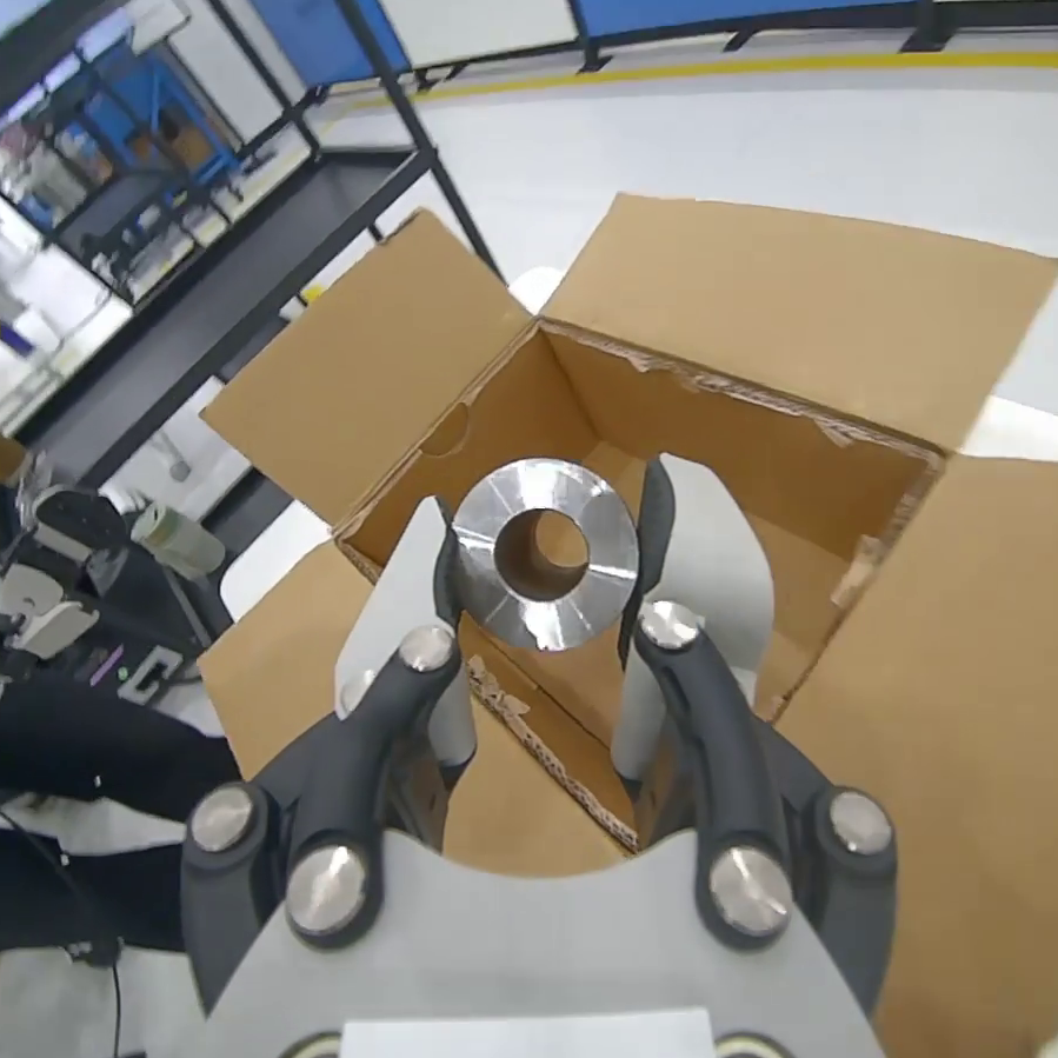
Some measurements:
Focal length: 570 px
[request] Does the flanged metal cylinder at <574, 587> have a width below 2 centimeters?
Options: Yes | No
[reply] No
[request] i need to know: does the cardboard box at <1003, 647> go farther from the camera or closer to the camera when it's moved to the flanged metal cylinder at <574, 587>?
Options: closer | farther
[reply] closer
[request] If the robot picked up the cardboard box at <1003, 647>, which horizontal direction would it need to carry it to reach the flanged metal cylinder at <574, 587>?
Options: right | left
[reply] left
